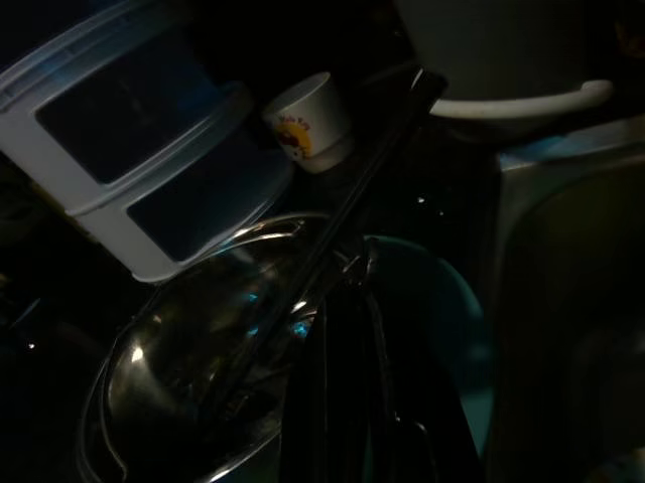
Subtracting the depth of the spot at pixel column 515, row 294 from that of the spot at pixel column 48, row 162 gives 8 cm.
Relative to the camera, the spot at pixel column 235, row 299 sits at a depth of 21 cm.
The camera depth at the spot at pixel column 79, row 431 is 16 cm.
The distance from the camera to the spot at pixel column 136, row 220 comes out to 38 cm.
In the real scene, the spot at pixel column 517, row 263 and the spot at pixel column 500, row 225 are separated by 3 cm, point to point.
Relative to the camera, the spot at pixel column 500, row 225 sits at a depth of 29 cm.
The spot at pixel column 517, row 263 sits 28 cm from the camera.
